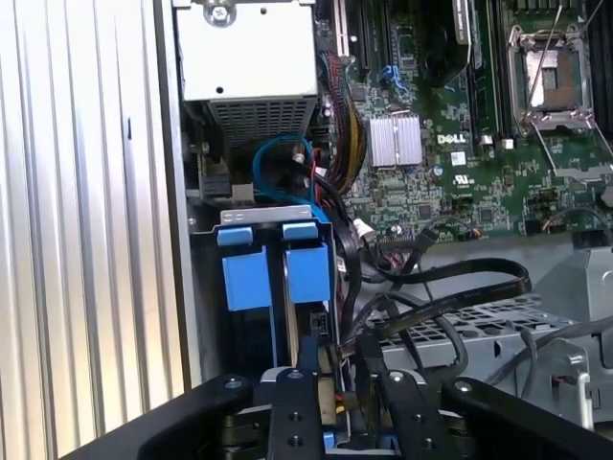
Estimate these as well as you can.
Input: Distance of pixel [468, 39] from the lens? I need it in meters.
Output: 0.260 meters
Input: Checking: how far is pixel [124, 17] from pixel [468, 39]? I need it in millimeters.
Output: 288 millimeters
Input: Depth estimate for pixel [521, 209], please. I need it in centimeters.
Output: 34.5 centimeters
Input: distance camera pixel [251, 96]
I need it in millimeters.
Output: 174 millimeters
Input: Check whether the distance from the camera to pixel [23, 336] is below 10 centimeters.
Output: Nope
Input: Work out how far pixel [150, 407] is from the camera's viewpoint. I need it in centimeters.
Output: 32.7 centimeters
